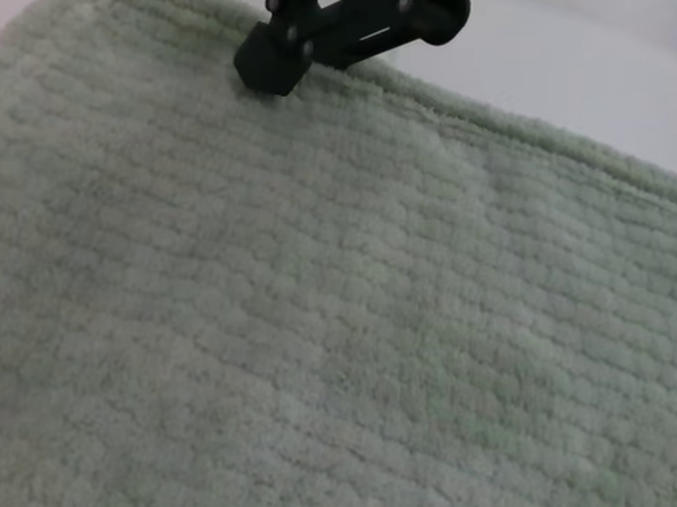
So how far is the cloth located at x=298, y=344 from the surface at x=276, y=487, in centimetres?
Somewhere around 4.3 cm.
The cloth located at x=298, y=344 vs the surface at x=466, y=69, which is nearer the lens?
The nearer one is the cloth located at x=298, y=344.
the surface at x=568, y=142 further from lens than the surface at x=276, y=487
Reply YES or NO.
YES.
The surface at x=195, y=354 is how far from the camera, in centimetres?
Looks like 22.6 cm.
